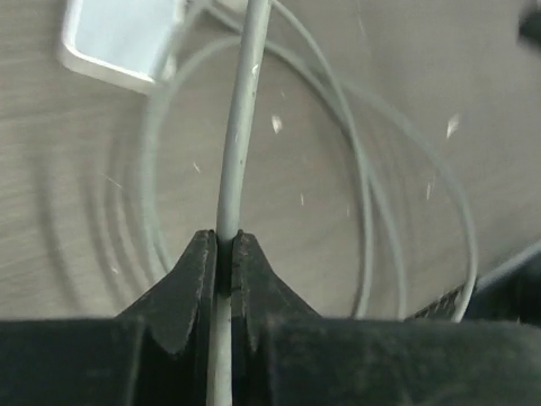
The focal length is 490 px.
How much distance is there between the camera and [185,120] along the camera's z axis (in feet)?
1.109

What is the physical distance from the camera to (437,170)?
0.502 metres

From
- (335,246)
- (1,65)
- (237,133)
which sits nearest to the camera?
(237,133)

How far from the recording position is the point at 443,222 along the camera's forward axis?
0.495 m

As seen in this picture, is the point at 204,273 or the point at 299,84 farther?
the point at 299,84

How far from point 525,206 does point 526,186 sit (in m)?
0.026

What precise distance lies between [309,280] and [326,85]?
0.552 feet

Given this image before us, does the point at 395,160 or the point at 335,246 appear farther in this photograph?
the point at 395,160

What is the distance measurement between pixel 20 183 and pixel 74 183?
0.101ft

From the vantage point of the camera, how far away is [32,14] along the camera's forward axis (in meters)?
0.283

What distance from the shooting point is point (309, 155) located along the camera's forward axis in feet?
1.321

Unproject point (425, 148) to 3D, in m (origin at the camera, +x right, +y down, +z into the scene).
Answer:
(0.153, -0.055, 0.496)

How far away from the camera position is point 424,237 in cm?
47.5

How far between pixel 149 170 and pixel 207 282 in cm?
22.9

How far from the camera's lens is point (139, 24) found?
30.3 centimetres

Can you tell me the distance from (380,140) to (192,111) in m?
0.194

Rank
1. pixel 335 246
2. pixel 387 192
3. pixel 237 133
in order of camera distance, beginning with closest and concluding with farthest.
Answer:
1. pixel 237 133
2. pixel 335 246
3. pixel 387 192

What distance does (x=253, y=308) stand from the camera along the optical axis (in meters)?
0.088

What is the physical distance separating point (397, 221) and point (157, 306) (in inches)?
15.42

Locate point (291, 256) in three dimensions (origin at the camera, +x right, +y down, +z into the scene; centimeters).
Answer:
(1.5, 4.1, 37.7)

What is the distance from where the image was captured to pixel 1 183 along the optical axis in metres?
0.262

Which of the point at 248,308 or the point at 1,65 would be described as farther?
the point at 1,65

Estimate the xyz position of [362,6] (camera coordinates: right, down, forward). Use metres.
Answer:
(0.087, -0.189, 0.469)
